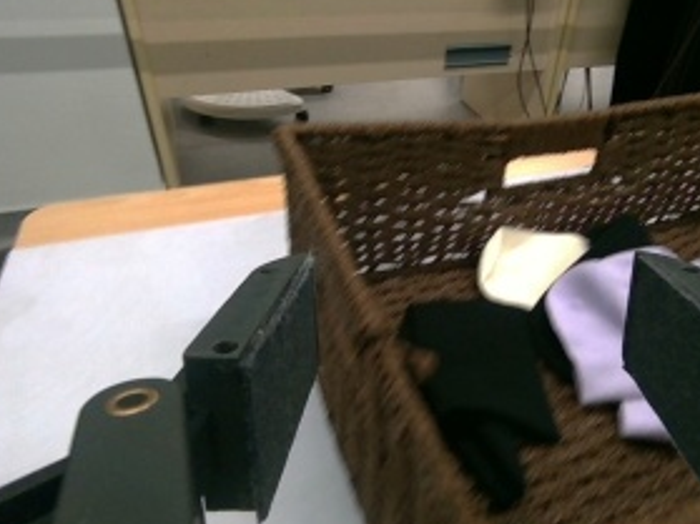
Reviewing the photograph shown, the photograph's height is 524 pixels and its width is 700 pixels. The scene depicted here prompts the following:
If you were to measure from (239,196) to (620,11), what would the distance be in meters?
1.580

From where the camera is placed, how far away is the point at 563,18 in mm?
1544

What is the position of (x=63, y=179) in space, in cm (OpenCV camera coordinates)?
(-72.7, -21.3, 149.2)

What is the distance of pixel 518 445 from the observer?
10.41 inches

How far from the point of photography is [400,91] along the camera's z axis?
7.587 ft

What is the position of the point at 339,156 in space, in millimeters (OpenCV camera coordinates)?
(-5, -63, 331)

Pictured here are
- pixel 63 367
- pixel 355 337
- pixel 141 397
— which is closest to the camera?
pixel 141 397

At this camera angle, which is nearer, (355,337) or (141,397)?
(141,397)

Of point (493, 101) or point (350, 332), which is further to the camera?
point (493, 101)

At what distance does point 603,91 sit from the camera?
1.819m

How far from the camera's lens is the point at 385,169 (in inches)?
13.52

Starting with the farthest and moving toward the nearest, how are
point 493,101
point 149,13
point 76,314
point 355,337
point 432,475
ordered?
point 493,101, point 149,13, point 76,314, point 355,337, point 432,475

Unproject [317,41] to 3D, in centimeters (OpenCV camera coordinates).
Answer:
(-8.3, -58.3, 145.5)

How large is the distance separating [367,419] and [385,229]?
6.97 inches

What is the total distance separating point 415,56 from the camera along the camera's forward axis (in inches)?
60.22

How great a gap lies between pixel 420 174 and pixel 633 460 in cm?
20.7

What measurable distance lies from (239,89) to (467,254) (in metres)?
1.242

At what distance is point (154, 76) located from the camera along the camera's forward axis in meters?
1.424

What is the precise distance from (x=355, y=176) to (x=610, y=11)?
1611 mm

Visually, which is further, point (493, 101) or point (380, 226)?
point (493, 101)

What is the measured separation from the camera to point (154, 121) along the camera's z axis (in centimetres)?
146.3

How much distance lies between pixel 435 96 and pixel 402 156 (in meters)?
2.067

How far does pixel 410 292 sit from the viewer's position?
37.5 centimetres
